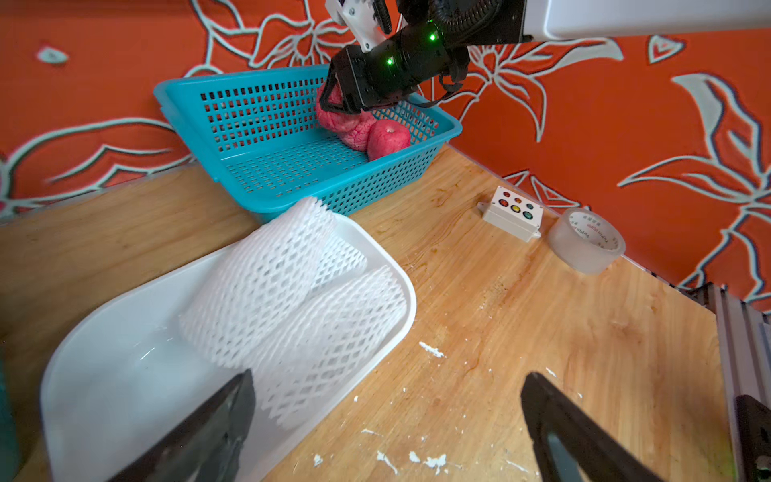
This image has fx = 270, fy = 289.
**how far left or right do the fingers have to go to be in line with the tape roll
Answer in meters.**
0.29 m right.

**Are my fingertips within 0.6 m of the white tray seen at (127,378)?**
Yes.

**How much more must the gripper move forward for its fingers to be level with the tape roll, in meters?**
0.29 m.

